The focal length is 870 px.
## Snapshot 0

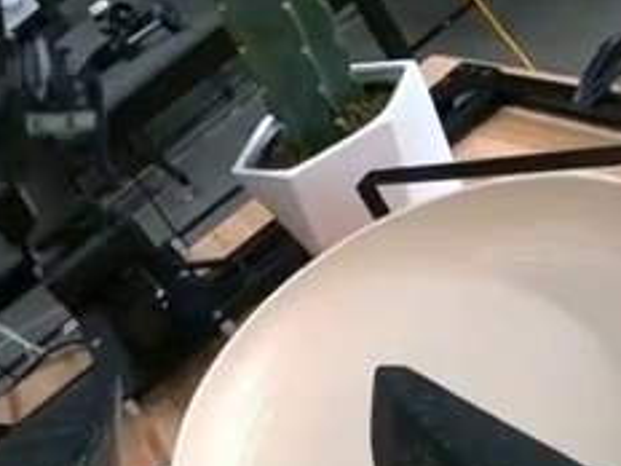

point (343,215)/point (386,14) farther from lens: Point (386,14).
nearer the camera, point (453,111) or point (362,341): Point (362,341).
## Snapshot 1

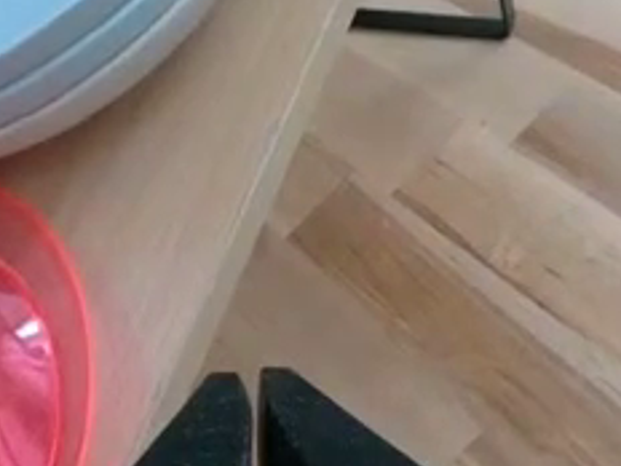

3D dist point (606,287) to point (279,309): 13cm.
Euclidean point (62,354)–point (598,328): 21cm.
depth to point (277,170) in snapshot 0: 62cm.
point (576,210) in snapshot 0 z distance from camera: 32cm.
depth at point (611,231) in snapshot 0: 30cm.
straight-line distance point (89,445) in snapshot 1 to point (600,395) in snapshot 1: 20cm.
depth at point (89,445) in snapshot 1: 20cm.
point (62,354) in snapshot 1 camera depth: 21cm.
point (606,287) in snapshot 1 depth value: 34cm.
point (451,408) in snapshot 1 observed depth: 34cm.
